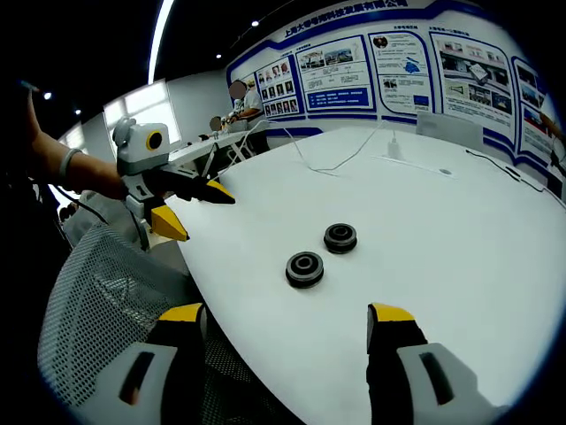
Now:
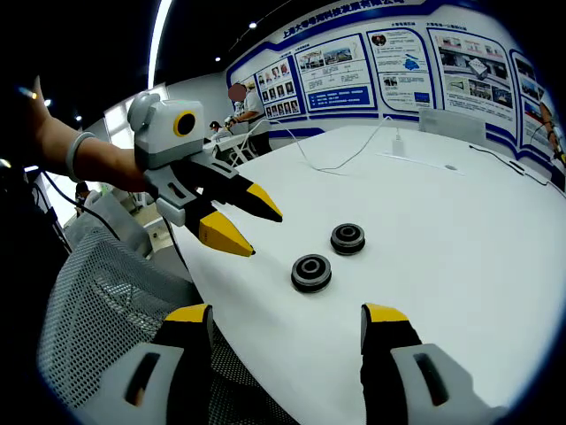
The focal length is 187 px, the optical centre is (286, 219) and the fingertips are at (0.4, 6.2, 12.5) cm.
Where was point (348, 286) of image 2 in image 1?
[342, 283]
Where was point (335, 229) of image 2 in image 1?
[328, 229]
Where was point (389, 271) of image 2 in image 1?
[380, 270]
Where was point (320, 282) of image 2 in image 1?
[313, 277]
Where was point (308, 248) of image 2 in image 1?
[301, 245]
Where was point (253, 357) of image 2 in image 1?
[251, 352]
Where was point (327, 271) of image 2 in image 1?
[320, 268]
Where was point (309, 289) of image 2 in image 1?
[302, 284]
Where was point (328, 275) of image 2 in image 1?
[321, 271]
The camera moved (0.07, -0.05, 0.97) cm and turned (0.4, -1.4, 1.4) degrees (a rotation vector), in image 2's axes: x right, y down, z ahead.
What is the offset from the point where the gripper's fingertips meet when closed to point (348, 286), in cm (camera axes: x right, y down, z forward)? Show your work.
Match in image 1: (342, 283)
Lens distortion: small
Without the rotation = (342, 283) rotated by (-0.4, 1.4, -1.4) degrees = (349, 284)
Shift in y = 284 - 286 = -2 px, too small to triangulate
Depth ≈ 18.5 cm
Right of the camera ≈ 6.7 cm
Down from the camera ≈ 7.2 cm
Offset = (right, down, depth) - fingertips = (6.7, 7.2, 18.5) - (0.4, 6.2, 12.5) = (6.3, 1.0, 6.0) cm
Between the fingers? no
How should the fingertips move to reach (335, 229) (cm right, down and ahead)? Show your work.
Match in image 1: (328, 229)
Lens distortion: small
Without the rotation = (328, 229) rotated by (-0.4, 1.4, -1.4) degrees = (333, 229)
Shift in x = 333 - 335 = -2 px, too small to triangulate
Depth ≈ 23.8 cm
Right of the camera ≈ 6.4 cm
Down from the camera ≈ 1.4 cm
Offset = (right, down, depth) - fingertips = (6.4, 1.4, 23.8) - (0.4, 6.2, 12.5) = (6.0, -4.8, 11.3) cm
Between the fingers? no
